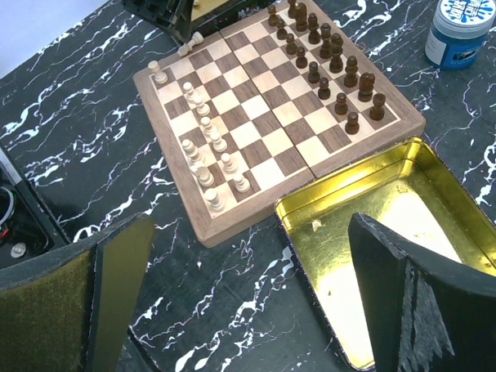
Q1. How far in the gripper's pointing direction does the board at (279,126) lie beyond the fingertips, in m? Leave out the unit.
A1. 0.240

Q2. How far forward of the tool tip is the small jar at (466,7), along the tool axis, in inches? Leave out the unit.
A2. 12.8

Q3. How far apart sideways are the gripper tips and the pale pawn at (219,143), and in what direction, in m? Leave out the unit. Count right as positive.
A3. -0.046

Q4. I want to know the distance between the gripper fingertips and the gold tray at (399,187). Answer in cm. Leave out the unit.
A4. 28.4

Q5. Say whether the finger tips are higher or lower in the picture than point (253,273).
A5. higher

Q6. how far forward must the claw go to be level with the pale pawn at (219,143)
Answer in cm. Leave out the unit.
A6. 22.1

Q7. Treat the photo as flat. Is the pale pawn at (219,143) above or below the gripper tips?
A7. above

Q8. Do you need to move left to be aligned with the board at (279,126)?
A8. no

